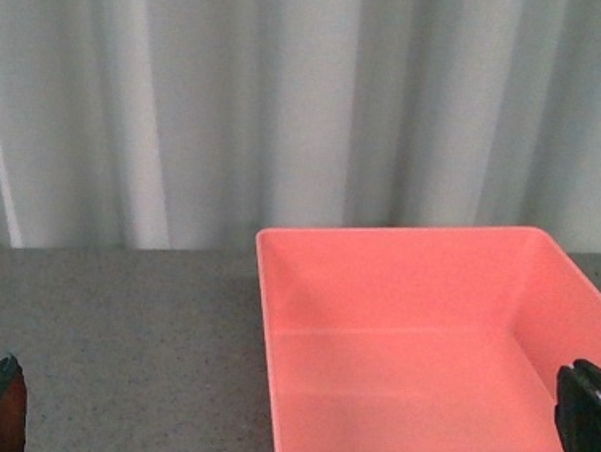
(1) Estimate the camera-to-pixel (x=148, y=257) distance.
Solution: 0.679 m
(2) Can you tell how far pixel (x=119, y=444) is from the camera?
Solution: 0.452 m
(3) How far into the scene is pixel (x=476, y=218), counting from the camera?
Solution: 0.705 m
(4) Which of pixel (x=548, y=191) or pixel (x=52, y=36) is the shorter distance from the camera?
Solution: pixel (x=52, y=36)
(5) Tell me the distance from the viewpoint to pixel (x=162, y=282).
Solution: 0.637 m
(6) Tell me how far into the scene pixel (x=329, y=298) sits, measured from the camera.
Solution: 0.570 m
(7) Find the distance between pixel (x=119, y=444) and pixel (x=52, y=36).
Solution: 0.390 m
